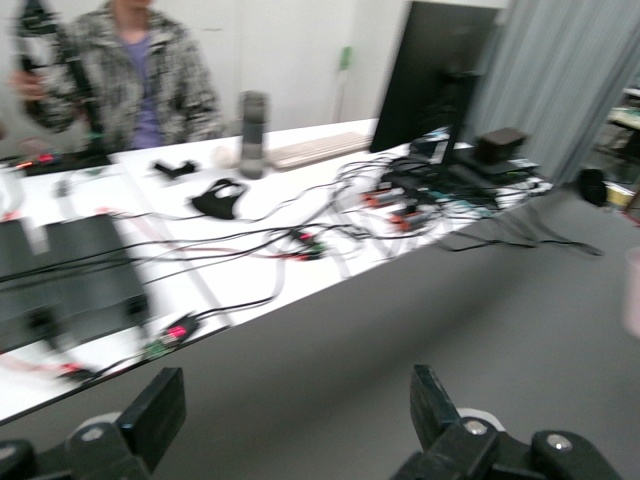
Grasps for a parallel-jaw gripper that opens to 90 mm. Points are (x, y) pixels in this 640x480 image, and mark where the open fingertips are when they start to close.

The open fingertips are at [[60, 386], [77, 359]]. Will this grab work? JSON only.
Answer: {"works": true}

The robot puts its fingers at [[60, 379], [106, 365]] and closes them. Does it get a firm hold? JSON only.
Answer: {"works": false, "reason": "finger_hits_object"}

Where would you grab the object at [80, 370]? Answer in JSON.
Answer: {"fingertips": [[78, 386], [92, 359]]}

